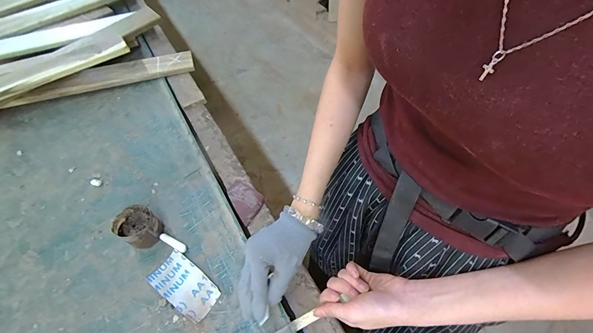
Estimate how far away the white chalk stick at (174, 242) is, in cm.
44.8
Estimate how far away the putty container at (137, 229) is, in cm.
44.6
